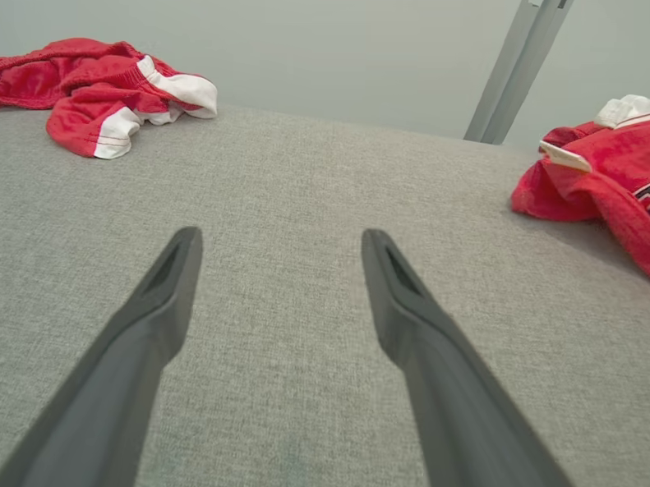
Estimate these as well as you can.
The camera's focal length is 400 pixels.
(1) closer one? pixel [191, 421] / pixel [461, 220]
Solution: Pixel [191, 421] is closer.
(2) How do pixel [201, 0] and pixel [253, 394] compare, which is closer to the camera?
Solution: Pretty sure it's pixel [253, 394].
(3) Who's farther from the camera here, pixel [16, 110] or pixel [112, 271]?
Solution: Pixel [16, 110] is the more distant one.
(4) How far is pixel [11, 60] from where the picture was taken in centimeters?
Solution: It's roughly 32.5 centimetres from the lens.
